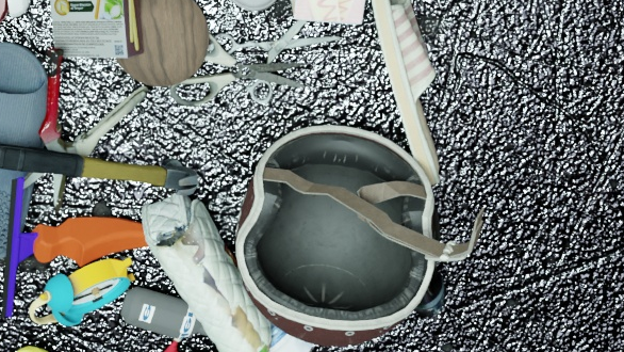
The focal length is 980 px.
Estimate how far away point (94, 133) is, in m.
1.117
